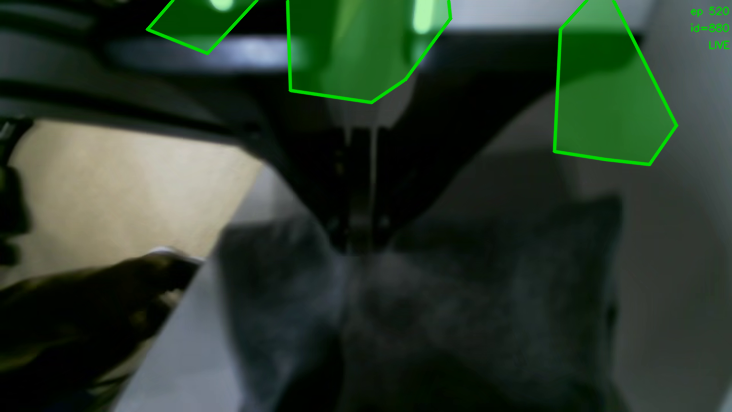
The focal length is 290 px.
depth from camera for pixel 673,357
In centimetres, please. 12.8
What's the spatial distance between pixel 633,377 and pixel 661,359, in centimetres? 1.4
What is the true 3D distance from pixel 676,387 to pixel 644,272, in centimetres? 5.6
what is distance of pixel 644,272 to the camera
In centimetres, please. 12.9
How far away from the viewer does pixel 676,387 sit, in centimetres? 12.8
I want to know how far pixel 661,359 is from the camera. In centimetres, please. 12.9
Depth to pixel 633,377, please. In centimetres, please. 13.2
